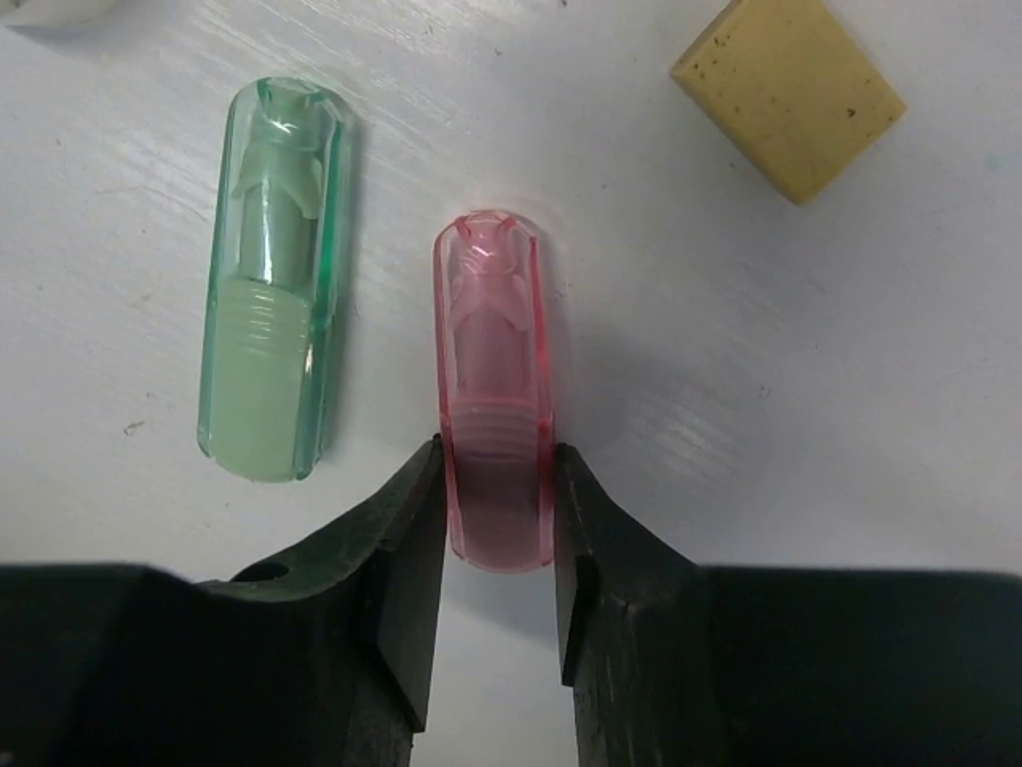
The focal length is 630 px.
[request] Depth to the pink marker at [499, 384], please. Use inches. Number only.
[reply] 5.0
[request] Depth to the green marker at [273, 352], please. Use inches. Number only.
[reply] 5.0
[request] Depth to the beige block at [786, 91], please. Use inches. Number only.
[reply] 3.9
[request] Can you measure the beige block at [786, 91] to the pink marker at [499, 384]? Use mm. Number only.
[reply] 72
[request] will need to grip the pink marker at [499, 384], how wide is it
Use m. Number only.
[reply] 0.023
